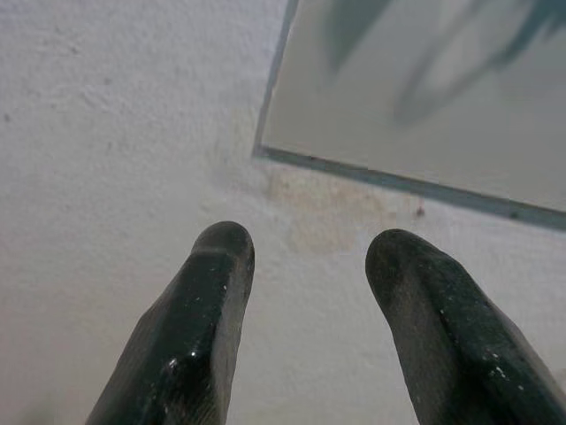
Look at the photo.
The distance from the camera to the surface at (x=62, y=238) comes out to 19.5 cm.
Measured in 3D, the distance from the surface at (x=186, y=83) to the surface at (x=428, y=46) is 10.6 cm.
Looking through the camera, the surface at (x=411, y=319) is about 7.8 cm away.
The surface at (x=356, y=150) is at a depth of 17.7 cm.
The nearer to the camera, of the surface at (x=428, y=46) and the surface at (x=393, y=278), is the surface at (x=393, y=278).
